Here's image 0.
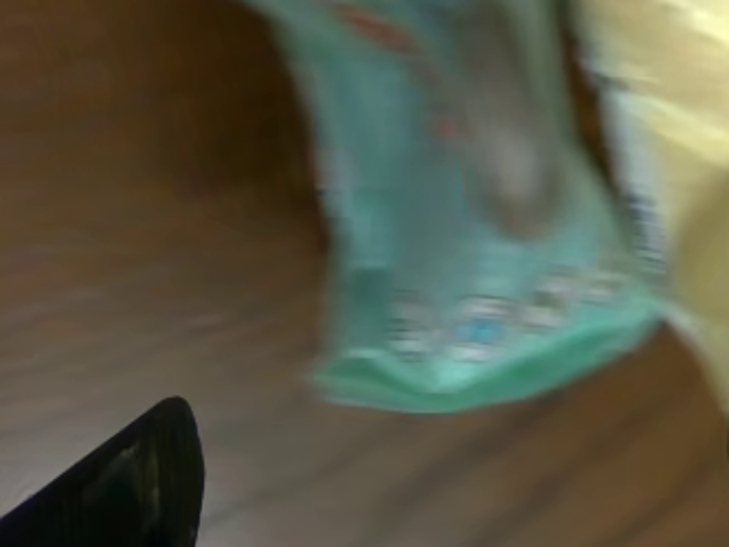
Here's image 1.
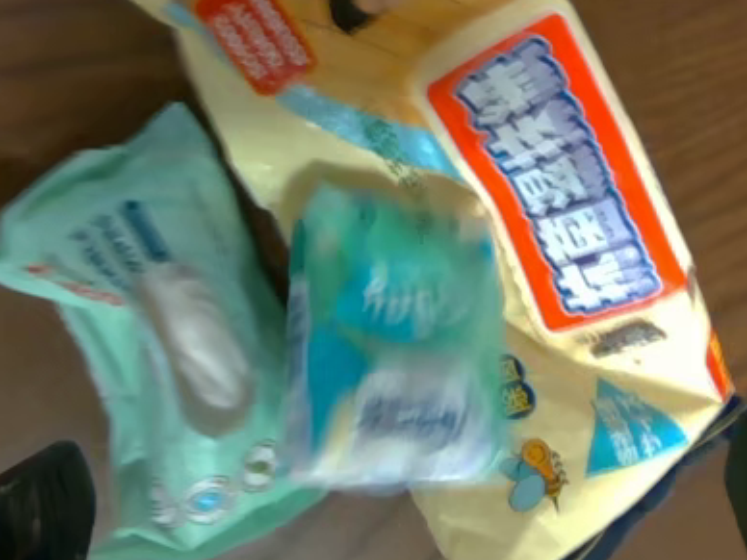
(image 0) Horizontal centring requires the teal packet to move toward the left.
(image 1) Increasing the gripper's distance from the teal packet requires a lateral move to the right.
